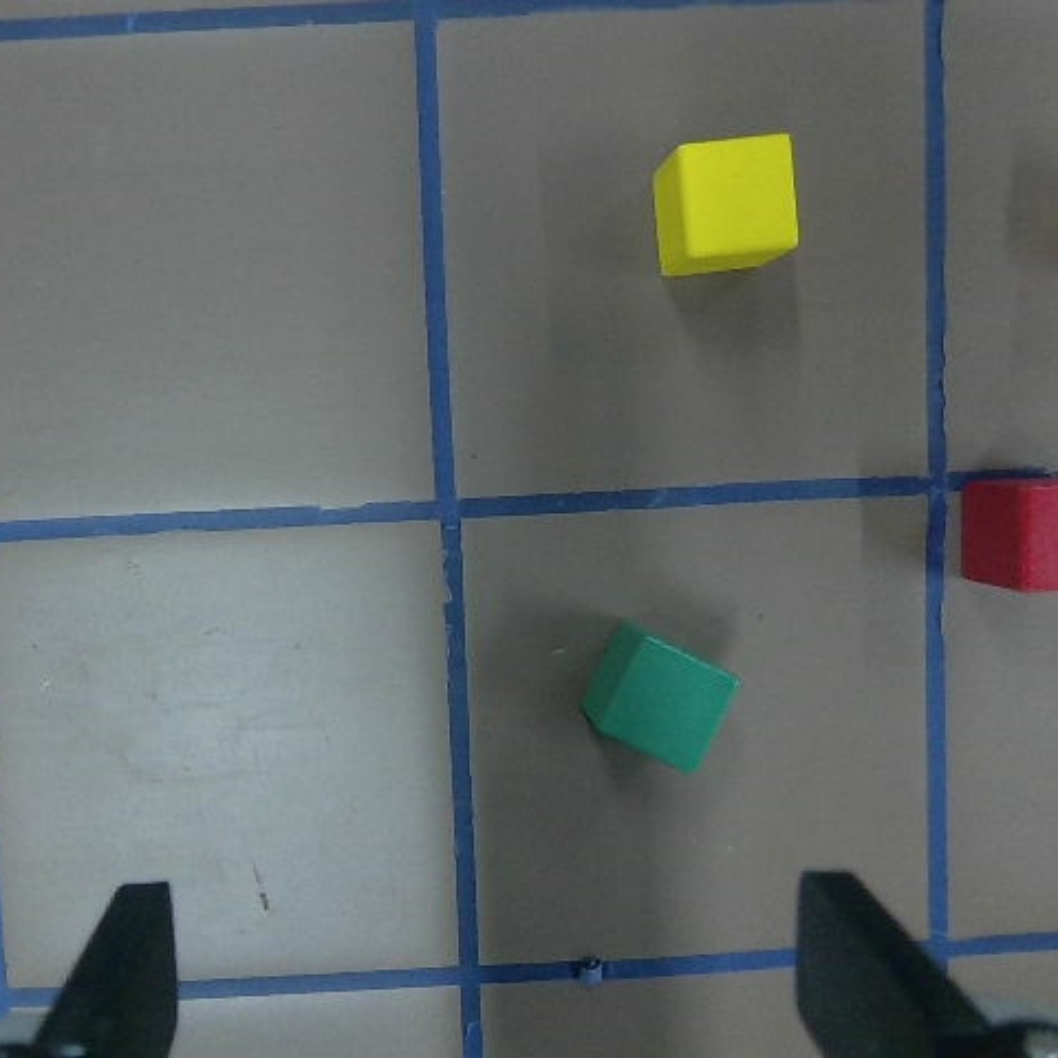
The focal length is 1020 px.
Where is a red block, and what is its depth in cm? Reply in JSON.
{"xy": [1026, 530], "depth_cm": 45.5}
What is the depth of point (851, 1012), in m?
0.128
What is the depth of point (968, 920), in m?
0.519
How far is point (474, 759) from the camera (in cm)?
51.1
